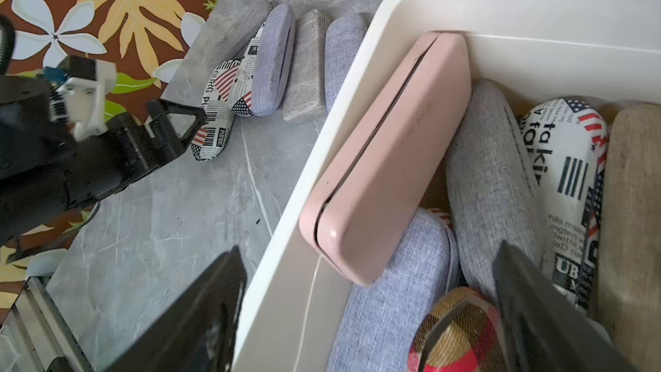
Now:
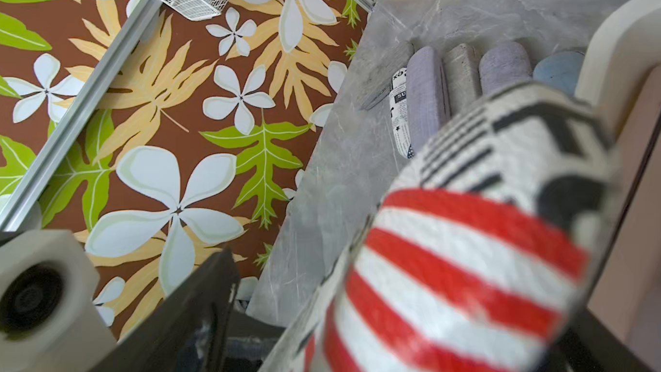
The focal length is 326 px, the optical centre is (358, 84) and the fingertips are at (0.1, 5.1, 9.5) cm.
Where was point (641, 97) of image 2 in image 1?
[407, 55]
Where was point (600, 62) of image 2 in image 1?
[380, 24]
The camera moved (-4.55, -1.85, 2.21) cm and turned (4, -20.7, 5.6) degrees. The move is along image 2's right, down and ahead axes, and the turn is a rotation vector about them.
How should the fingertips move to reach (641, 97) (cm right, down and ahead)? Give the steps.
In image 1: (407, 55)
Lens distortion: small
Corrected for the turn = (407, 55) rotated by (-4, 20.7, -5.6) degrees = (537, 64)
Shift in x = 537 - 641 = -104 px
Pixels from centre = 537 - 358 = 179 px
Depth = (focal length * move right - pixels from centre * move ahead) / shift = (326 * (-4.55) - 179 * 2.21) / (-104) = (-1483.3 - 395.59) / (-104) = -1878.89 / (-104) = 18.1 cm
Right of the camera = (x - centre x) * depth / focal length = (641 - 358) * 18.1 / 326 = 15.7 cm
Down from the camera = (y - centre y) * depth / focal length = (97 - 84) * 18.1 / 326 = 0.7 cm
Offset = (right, down, depth) - fingertips = (15.7, 0.7, 18.1) - (0.1, 5.1, 9.5) = (15.6, -4.4, 8.6) cm
Between the fingers? no
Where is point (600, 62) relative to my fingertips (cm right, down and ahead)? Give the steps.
In image 1: (380, 24)
Lens distortion: small
Corrected for the turn = (380, 24) rotated by (-4, 20.7, -5.6) degrees = (500, 35)
Shift in x = 500 - 600 = -100 px
Pixels from centre = 500 - 358 = 142 px
Depth = (focal length * move right - pixels from centre * move ahead) / shift = (326 * (-4.55) - 142 * 2.21) / (-100) = (-1483.3 - 313.82) / (-100) = -1797.12 / (-100) = 18.0 cm
Right of the camera = (x - centre x) * depth / focal length = (600 - 358) * 18.0 / 326 = 13.4 cm
Down from the camera = (y - centre y) * depth / focal length = (62 - 84) * 18.0 / 326 = -1.2 cm
Offset = (right, down, depth) - fingertips = (13.4, -1.2, 18.0) - (0.1, 5.1, 9.5) = (13.3, -6.3, 8.5) cm
Between the fingers? no
